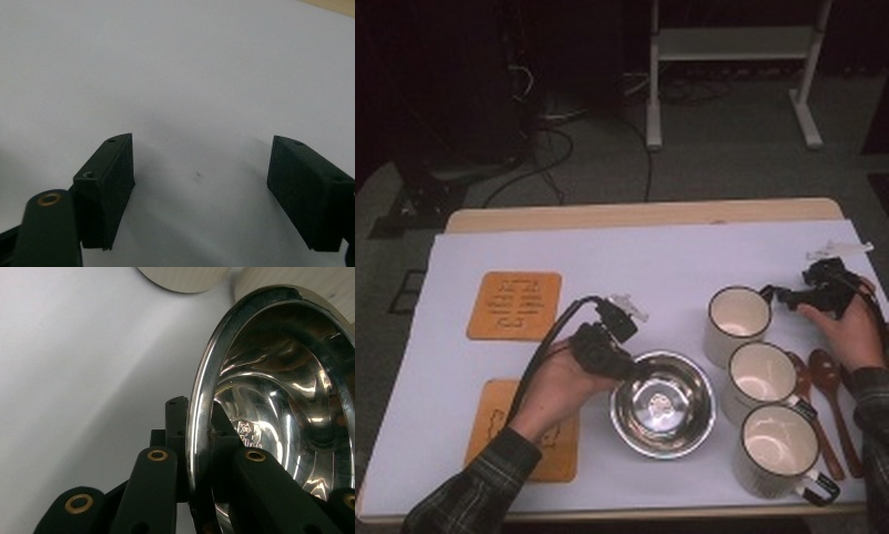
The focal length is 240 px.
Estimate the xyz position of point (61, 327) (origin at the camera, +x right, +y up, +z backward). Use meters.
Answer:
(-0.076, 0.048, -0.155)

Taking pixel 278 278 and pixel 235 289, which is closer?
pixel 278 278

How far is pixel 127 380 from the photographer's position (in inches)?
6.22

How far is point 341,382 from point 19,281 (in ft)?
0.682

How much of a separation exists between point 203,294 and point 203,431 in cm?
15.3

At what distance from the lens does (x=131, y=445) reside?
0.149 m

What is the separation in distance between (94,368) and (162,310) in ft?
0.220

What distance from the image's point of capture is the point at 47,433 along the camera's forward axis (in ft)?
0.449

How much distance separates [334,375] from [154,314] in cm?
12.2

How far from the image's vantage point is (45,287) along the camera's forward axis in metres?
0.158

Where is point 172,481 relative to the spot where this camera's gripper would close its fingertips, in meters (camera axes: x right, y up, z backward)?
(-0.007, -0.013, 0.053)

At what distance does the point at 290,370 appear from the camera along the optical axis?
5.51 inches

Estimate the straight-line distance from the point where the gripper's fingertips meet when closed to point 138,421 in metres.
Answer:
0.051

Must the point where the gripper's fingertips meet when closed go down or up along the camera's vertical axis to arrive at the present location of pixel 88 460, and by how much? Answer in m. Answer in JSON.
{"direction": "down", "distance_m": 0.028}

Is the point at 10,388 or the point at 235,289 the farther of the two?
the point at 235,289

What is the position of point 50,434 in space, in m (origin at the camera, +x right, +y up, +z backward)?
(-0.074, -0.020, -0.137)

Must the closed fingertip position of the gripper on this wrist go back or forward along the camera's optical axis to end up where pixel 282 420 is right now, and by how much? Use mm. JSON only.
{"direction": "forward", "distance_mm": 31}

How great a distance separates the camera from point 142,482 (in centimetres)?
6.0

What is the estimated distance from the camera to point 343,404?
13.7 centimetres

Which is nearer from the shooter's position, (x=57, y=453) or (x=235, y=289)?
(x=57, y=453)

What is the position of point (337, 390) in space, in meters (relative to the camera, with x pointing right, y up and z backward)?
(0.091, 0.005, -0.138)

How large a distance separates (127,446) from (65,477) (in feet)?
0.127

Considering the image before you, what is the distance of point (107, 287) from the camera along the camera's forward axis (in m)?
0.171

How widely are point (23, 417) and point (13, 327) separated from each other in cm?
5.8

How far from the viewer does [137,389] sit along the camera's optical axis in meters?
0.158
